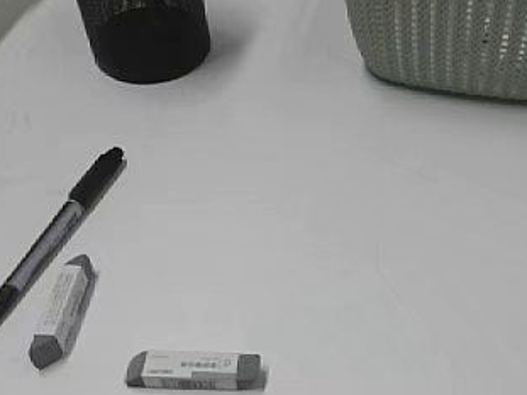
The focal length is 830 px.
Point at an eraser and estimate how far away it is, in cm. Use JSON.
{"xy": [153, 368], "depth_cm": 38.6}
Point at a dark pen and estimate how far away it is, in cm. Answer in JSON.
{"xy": [104, 172], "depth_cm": 46.2}
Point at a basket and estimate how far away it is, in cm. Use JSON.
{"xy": [514, 21], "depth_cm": 45.4}
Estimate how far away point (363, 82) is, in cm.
51.7
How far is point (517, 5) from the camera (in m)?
0.45
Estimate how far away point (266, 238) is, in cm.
43.9
